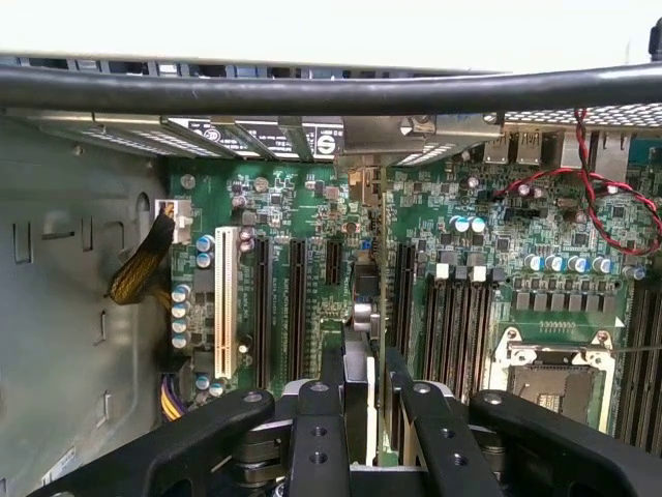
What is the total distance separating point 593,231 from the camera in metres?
0.236

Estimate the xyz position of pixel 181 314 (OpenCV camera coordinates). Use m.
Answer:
(-0.085, 0.035, 0.233)

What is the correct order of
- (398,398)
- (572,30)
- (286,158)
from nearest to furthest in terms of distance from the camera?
(572,30) < (398,398) < (286,158)

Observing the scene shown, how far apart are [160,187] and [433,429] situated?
0.206 metres

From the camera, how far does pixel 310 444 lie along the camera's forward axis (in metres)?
0.083

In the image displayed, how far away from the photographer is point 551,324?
0.793 ft

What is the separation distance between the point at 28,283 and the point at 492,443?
151mm

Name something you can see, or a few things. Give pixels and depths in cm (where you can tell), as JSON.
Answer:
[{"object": "black cable", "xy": [311, 90]}, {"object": "gpu", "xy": [358, 404], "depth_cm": 12.3}]

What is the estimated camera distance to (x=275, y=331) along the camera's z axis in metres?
0.241

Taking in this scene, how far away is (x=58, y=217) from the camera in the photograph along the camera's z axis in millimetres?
149

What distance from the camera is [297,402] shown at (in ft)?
0.352

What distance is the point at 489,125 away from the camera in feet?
0.399

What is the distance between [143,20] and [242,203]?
0.154 m

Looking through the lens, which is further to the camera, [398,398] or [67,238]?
[67,238]

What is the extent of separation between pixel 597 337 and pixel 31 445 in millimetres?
285

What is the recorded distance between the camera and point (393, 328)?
241 millimetres

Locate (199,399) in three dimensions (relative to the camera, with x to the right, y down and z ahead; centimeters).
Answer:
(-7.7, 8.5, 23.7)

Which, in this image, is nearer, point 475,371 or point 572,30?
point 572,30
